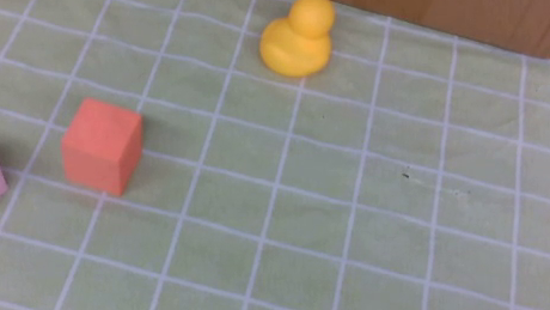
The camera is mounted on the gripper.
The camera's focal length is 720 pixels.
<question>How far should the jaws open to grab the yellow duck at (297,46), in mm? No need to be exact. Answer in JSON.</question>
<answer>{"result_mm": 53}</answer>
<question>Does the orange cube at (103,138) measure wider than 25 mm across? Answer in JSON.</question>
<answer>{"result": true}</answer>
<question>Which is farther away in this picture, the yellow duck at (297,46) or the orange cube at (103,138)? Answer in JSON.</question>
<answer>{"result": "yellow duck"}</answer>
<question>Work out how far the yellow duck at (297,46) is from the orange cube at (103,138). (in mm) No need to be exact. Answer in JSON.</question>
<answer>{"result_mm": 149}</answer>
